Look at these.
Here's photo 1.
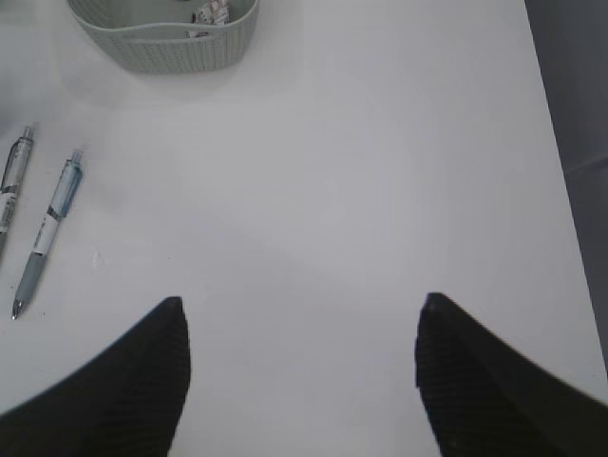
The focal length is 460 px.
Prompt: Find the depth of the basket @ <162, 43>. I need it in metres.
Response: 0.371

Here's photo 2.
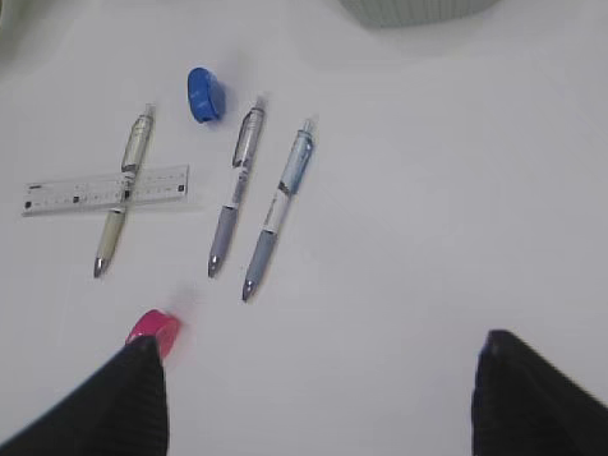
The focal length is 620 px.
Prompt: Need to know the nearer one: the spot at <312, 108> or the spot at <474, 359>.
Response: spot at <474, 359>

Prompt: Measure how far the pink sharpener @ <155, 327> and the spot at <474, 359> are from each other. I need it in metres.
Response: 0.228

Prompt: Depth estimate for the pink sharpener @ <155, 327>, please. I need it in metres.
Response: 0.462

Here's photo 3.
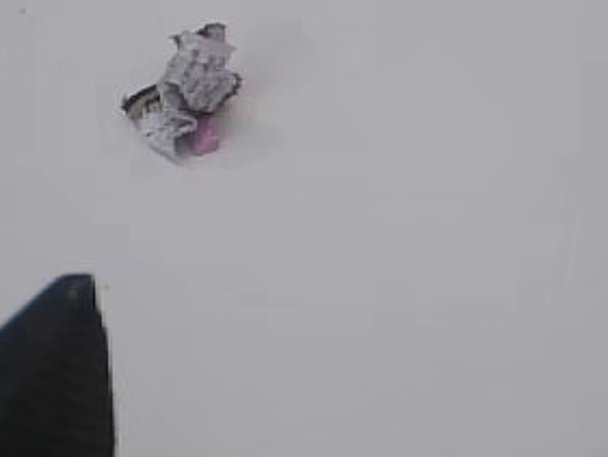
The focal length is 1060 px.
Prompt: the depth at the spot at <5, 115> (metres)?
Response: 0.421

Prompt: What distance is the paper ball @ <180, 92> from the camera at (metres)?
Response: 0.383

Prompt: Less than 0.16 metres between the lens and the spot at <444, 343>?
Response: no

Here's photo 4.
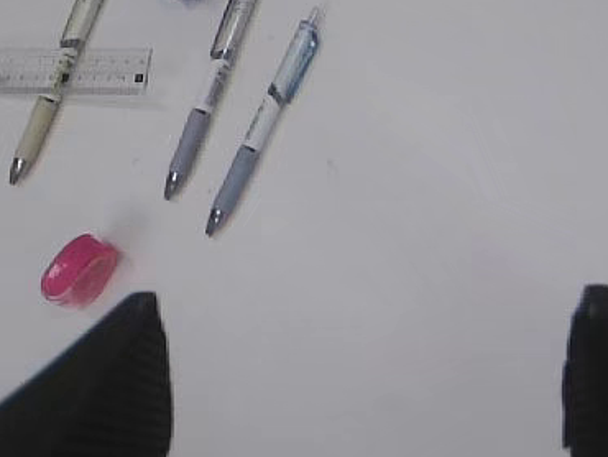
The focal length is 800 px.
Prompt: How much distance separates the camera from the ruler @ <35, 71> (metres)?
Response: 0.510

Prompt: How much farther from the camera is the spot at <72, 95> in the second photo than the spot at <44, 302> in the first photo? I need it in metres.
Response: 0.168

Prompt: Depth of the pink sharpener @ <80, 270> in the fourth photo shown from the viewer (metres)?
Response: 0.458

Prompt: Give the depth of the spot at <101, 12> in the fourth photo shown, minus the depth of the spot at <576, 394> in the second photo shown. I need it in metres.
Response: 0.422

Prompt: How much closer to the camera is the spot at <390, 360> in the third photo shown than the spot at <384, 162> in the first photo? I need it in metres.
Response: 0.093

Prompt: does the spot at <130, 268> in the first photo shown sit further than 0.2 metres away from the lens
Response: yes

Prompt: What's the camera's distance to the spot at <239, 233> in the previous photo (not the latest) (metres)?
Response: 0.389

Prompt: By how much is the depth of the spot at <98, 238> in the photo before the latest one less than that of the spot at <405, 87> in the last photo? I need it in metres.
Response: 0.074

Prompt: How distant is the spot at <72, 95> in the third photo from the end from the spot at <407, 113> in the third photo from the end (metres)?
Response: 0.298

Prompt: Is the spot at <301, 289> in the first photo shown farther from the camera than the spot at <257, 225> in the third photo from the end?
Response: no

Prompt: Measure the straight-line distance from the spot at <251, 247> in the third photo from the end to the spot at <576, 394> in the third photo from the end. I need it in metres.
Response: 0.403

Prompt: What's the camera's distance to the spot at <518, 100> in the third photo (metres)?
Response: 0.410

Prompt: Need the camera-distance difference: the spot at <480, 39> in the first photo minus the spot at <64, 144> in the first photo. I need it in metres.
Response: 0.071

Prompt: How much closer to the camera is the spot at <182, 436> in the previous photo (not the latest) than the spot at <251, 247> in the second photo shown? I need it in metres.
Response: 0.133

